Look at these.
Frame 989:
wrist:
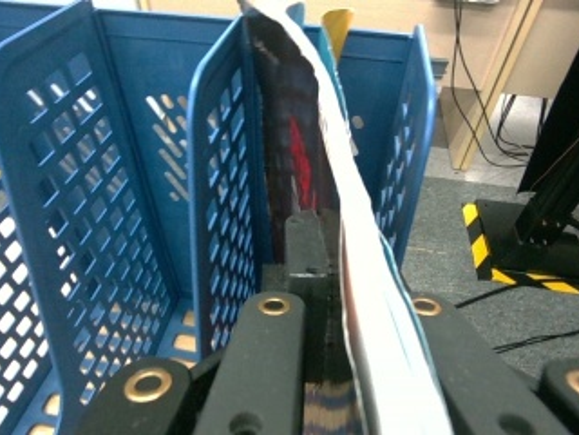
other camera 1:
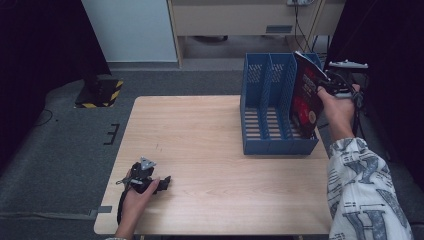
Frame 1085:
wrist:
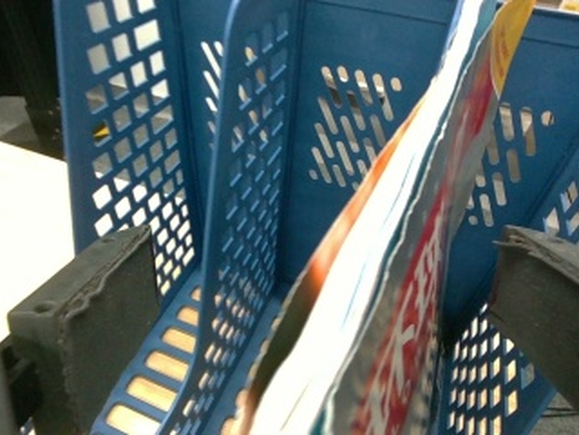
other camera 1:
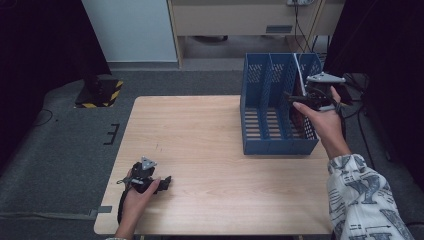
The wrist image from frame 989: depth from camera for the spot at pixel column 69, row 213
20.5 cm
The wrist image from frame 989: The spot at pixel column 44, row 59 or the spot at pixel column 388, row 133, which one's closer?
the spot at pixel column 44, row 59
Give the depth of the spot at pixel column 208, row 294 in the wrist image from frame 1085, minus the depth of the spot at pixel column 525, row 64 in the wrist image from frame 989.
-96.7 cm
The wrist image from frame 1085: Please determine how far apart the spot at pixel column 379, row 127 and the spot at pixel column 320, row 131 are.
3.8 cm
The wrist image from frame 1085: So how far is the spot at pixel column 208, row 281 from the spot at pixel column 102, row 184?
8.7 cm
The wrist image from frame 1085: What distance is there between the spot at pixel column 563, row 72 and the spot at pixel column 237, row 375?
29.0 cm
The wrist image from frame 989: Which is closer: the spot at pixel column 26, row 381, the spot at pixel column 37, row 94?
the spot at pixel column 37, row 94
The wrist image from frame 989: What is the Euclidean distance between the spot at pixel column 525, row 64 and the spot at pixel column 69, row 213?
136.0 cm
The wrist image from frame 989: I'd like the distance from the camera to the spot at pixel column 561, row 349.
100.0 cm
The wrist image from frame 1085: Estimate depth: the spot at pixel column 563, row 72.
19.2 cm
